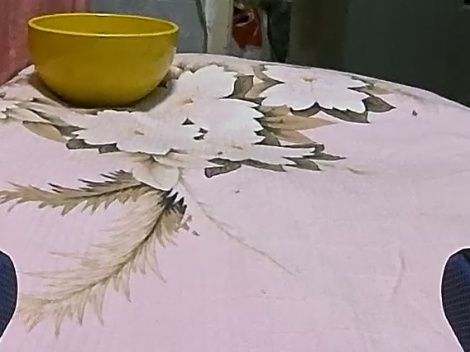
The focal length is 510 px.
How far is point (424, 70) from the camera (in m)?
1.333
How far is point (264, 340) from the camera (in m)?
0.163
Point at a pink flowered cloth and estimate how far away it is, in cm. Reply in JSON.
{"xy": [262, 343], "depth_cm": 16.1}
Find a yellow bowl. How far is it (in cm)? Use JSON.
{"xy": [101, 55], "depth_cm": 39.8}
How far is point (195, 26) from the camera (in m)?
0.899
